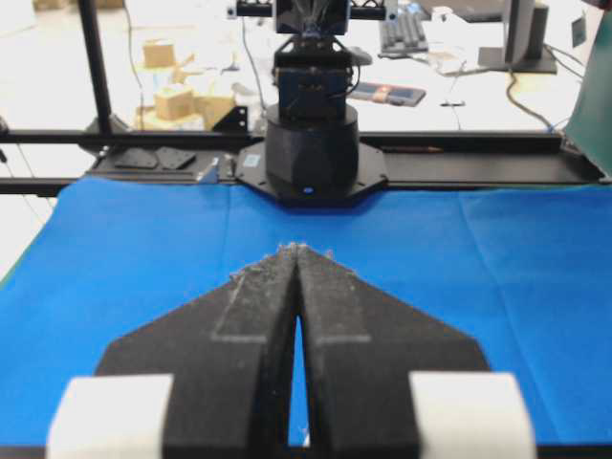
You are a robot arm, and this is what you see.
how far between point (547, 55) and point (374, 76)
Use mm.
452 millimeters
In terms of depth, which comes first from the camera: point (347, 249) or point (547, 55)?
Point (347, 249)
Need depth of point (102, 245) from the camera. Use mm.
702 millimeters
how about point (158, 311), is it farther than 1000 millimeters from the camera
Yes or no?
No
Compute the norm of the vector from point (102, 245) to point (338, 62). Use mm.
342 millimeters
